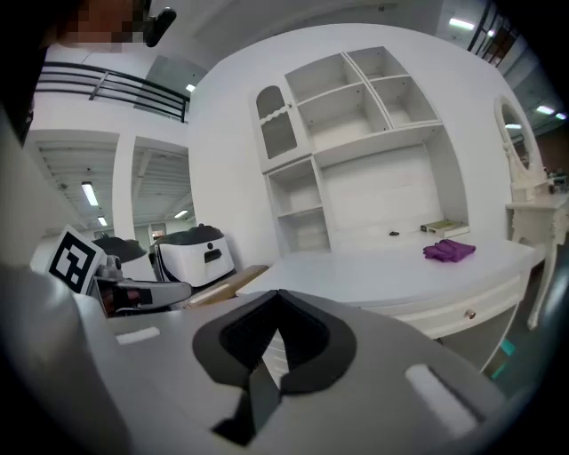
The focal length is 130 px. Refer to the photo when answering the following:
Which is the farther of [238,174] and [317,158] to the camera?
[238,174]

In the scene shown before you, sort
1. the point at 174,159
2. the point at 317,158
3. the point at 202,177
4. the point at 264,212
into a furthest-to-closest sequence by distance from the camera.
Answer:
the point at 174,159, the point at 202,177, the point at 264,212, the point at 317,158

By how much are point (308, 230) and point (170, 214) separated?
570.3 centimetres

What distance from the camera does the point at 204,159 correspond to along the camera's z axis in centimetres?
136.2

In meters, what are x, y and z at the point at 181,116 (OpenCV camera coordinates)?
(-1.683, -1.809, 1.534)

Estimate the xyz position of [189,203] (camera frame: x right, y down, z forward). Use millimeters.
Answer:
(-3116, -725, 3930)

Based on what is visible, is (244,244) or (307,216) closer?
(307,216)

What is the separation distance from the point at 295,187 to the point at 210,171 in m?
1.03

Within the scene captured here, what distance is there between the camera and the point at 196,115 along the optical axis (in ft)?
4.64

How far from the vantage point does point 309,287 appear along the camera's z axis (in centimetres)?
37.2

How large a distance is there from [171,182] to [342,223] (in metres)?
3.80

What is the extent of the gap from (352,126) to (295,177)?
0.50m

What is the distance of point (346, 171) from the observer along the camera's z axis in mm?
748

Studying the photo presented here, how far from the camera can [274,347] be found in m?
0.37

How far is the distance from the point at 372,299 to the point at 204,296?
2.370ft

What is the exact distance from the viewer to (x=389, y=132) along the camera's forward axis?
429 millimetres

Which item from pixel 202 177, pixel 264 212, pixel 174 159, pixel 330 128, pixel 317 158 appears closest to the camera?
pixel 317 158

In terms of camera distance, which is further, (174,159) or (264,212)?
(174,159)

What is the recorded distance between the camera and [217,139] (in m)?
1.22

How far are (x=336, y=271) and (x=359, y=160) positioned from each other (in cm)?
67.7

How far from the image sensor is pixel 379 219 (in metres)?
0.69

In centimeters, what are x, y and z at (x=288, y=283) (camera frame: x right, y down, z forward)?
(1.8, 19.5, 43.4)

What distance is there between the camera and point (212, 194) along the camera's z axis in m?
1.33
